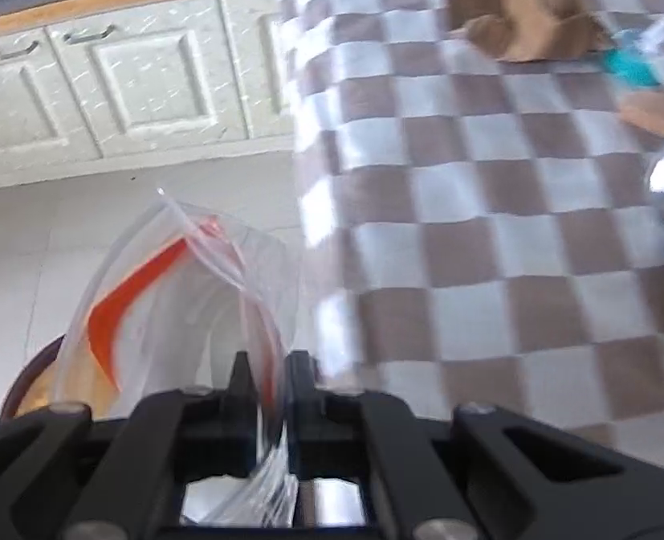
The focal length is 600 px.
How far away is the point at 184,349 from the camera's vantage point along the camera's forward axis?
13.4 centimetres

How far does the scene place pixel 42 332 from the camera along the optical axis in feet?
3.673

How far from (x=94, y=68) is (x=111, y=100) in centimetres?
8.7

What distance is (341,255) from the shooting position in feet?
0.987

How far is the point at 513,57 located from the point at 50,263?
3.699 feet

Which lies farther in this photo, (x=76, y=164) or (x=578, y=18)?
(x=76, y=164)

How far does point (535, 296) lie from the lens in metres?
0.280

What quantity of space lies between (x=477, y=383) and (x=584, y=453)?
0.604ft

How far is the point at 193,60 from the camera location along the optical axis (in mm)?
1089

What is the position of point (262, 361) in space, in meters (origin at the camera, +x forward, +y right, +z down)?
(0.128, -0.015, 0.020)

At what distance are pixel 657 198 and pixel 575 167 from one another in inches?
2.14

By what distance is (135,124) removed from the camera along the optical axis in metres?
1.214

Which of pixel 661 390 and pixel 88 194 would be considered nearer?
pixel 661 390

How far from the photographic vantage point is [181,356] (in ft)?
0.438

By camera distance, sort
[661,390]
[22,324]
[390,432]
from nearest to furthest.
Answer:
[390,432]
[661,390]
[22,324]

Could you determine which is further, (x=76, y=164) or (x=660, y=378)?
(x=76, y=164)

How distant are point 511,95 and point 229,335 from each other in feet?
0.954

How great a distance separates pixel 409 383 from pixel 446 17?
0.282 meters

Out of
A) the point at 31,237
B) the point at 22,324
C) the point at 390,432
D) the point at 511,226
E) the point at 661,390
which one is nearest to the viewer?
the point at 390,432

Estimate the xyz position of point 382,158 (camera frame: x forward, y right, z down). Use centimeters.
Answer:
(33.3, 2.9, -6.2)

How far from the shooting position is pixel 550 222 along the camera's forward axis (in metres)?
0.304

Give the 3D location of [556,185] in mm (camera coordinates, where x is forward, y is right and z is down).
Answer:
(317, 127, -45)

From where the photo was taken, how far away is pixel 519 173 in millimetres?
323
